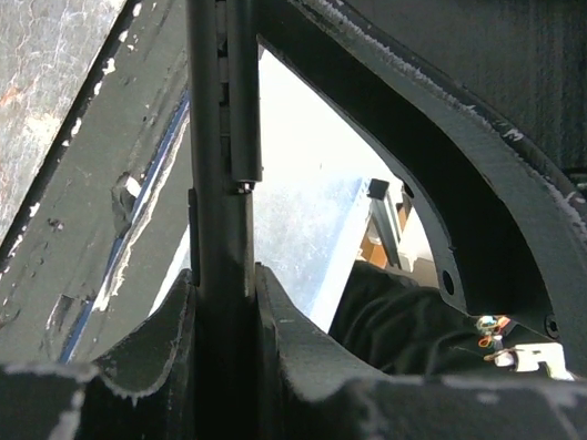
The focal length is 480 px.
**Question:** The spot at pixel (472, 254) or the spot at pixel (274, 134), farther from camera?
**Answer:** the spot at pixel (274, 134)

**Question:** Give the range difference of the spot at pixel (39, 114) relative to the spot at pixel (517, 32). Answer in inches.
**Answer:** 3.7 in

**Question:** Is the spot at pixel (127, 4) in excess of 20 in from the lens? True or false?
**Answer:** false

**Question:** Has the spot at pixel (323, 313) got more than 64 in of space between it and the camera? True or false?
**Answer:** false

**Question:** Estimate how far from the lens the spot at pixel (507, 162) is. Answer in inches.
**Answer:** 3.5 in

